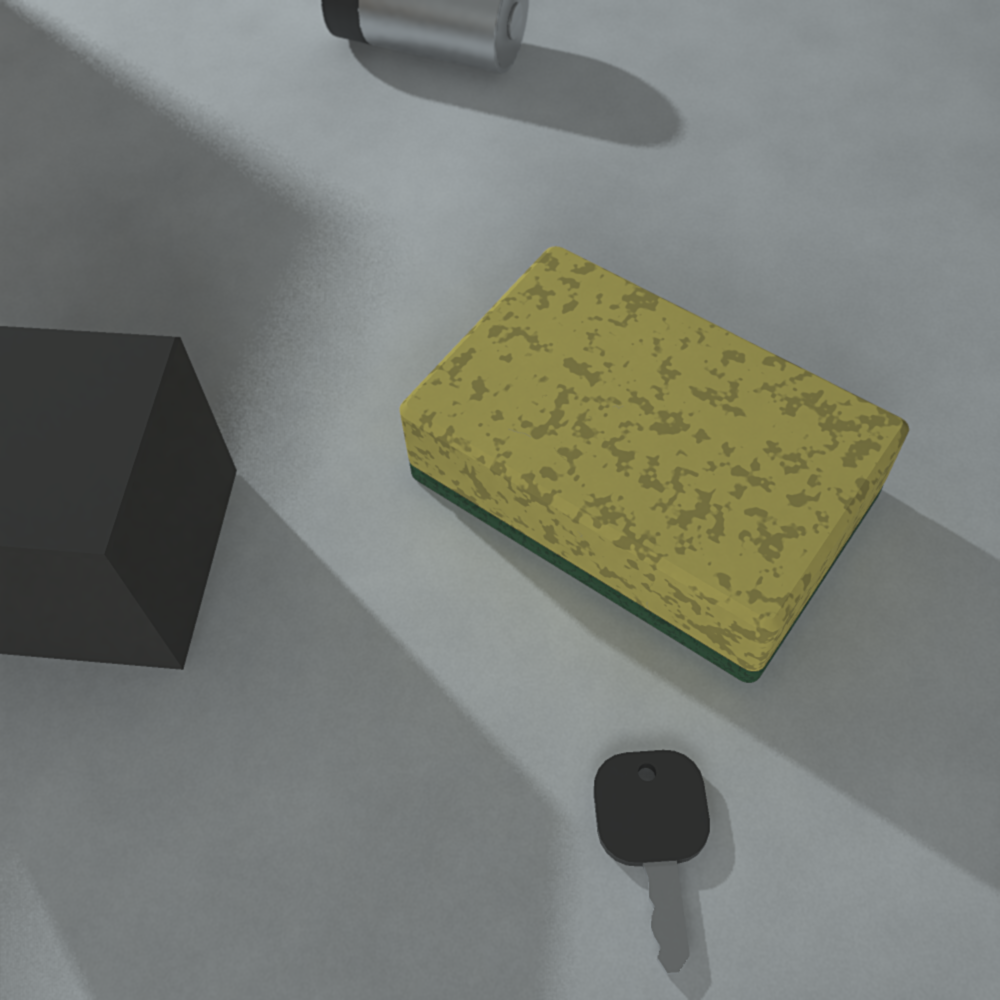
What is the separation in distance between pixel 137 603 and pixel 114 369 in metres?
0.051

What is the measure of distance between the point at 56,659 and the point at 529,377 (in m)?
0.132

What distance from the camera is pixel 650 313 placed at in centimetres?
28.4

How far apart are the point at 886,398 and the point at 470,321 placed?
11.6 cm

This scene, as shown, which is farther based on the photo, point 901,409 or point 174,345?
point 901,409

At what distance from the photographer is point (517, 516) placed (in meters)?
0.274

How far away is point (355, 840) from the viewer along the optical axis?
0.249m

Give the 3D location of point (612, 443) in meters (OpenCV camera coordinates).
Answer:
(0.026, -0.013, 0.264)

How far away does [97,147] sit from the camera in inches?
14.52

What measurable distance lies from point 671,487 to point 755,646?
4.0 cm

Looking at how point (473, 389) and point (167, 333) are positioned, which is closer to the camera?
point (473, 389)

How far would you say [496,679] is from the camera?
268 mm

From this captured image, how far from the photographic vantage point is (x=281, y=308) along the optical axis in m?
0.330

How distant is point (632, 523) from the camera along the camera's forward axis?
253 millimetres

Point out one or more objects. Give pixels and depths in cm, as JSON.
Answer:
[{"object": "key", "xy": [655, 833], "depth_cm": 24.4}]

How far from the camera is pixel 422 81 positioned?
0.380 meters

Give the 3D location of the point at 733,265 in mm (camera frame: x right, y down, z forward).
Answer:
(68, -68, 333)

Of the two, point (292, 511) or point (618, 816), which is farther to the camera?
point (292, 511)
